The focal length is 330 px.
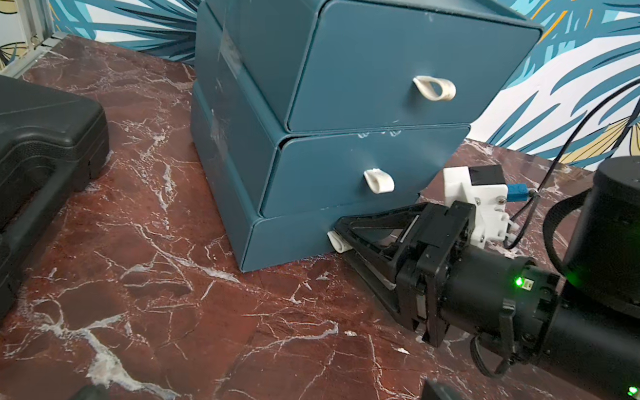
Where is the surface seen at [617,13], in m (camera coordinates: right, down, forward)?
(0.444, -0.266, 0.599)

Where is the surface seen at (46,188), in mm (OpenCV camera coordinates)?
(-224, -9, 233)

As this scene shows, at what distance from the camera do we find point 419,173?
305mm

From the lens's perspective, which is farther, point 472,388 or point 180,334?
point 472,388

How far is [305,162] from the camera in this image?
9.06 inches

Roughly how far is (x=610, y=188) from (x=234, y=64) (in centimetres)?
23.6

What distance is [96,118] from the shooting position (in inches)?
11.19

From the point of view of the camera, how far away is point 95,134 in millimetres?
284

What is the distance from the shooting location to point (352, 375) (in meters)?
0.279

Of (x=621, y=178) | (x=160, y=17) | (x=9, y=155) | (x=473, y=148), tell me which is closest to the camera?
(x=621, y=178)

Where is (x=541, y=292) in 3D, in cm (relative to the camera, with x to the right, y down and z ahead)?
(13.1, 5.3, 22.5)

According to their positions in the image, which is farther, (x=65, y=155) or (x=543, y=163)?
(x=543, y=163)

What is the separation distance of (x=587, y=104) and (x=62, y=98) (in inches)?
32.94

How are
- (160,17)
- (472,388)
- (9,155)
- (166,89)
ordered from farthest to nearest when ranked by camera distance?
(160,17) > (166,89) > (472,388) > (9,155)

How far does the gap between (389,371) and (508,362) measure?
97mm

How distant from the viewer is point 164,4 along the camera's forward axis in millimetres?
494

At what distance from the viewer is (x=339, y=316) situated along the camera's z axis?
0.312m

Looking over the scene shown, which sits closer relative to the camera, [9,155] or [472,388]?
[9,155]

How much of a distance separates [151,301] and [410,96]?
24.4 centimetres

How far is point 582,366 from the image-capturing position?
20.7 centimetres

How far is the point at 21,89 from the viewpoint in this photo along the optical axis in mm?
266

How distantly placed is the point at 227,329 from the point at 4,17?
1.813ft

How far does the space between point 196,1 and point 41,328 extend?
480 millimetres
